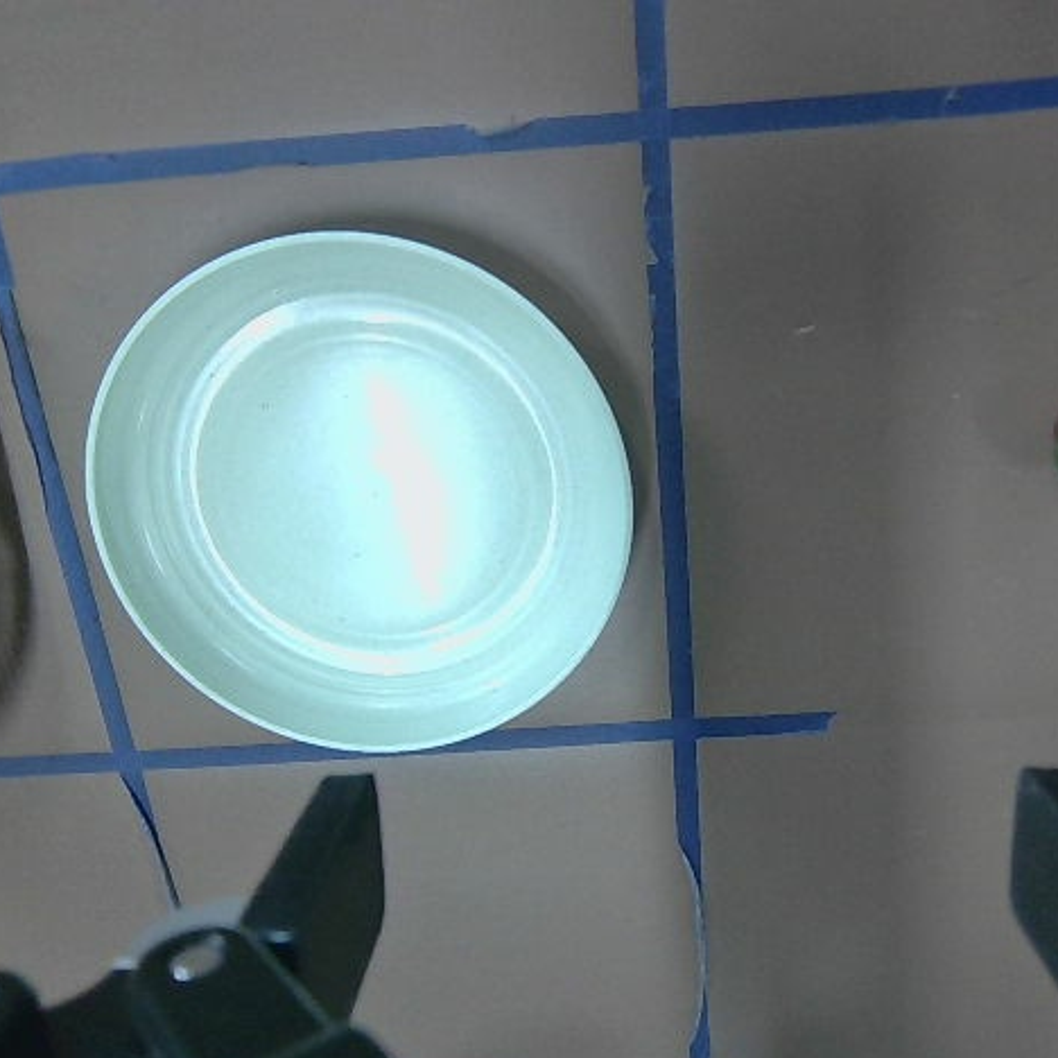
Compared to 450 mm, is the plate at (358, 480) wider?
No.
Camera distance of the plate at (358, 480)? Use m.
Roughly 0.397 m.
